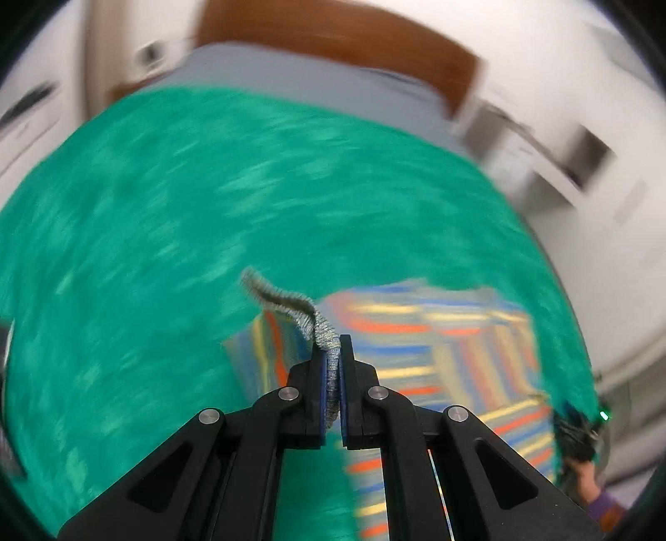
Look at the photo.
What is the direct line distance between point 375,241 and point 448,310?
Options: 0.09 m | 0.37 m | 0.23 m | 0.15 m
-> 0.15 m
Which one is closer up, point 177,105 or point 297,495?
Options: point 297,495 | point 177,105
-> point 297,495
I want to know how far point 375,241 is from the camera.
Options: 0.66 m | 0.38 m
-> 0.38 m
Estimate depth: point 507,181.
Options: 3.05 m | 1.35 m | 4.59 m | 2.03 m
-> 1.35 m
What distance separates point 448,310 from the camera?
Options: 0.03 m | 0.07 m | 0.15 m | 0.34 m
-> 0.34 m
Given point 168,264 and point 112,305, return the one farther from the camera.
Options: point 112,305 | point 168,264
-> point 168,264
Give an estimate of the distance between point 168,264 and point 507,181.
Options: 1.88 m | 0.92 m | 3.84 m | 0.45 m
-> 1.88 m
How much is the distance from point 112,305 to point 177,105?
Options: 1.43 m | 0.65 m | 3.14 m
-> 0.65 m
